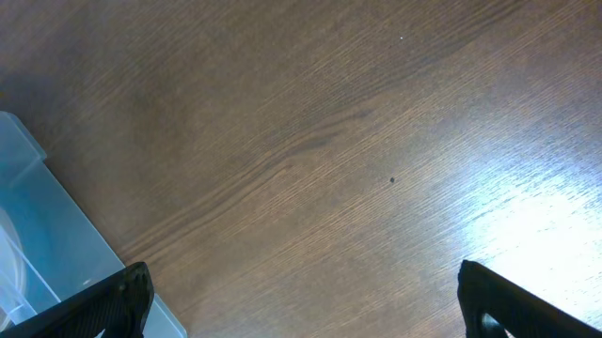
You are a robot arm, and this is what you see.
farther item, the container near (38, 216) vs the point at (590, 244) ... the container near (38, 216)
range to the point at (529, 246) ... 31.0 centimeters
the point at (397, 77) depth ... 30.5 centimeters
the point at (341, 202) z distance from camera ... 32.6 centimeters
